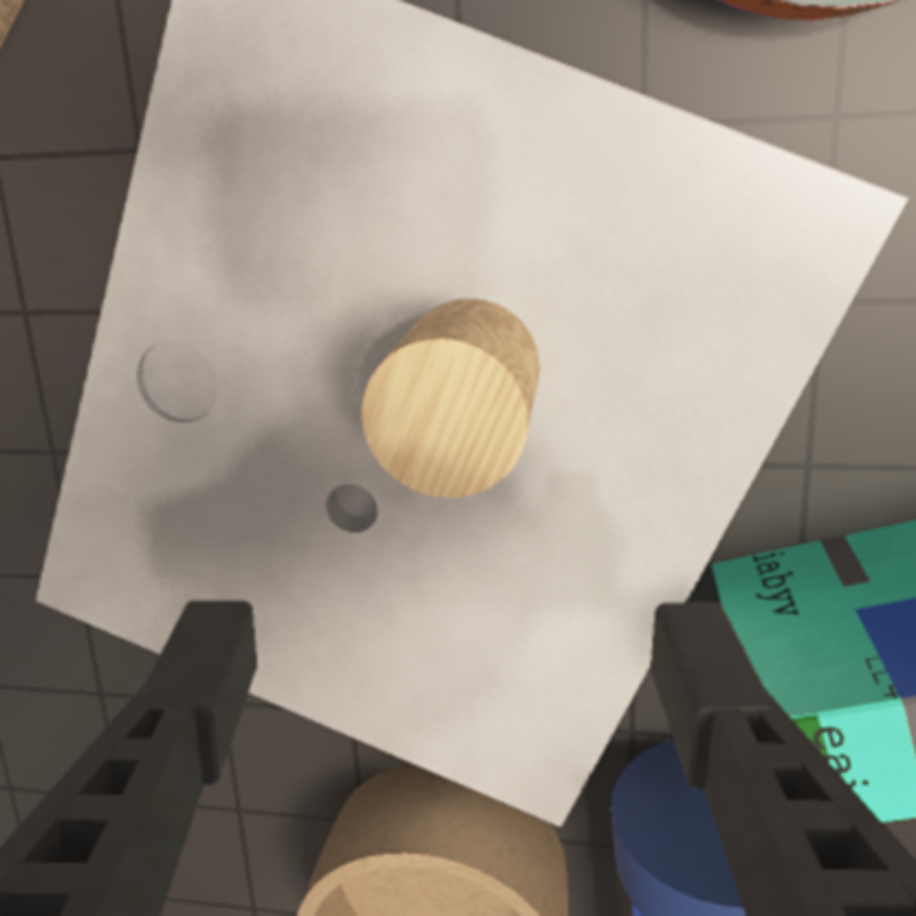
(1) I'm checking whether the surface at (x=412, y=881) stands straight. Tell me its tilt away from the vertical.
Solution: around 90 degrees
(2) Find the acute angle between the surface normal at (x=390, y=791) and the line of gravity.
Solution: around 86 degrees
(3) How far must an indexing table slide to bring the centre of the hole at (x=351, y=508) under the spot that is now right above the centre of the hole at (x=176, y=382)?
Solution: around 2 inches
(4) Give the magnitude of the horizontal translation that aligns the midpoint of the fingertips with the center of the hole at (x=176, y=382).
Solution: around 3 inches
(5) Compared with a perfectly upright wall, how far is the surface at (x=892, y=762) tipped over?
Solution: around 90 degrees
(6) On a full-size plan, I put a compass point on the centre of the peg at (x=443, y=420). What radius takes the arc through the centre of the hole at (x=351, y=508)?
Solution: around 2 inches
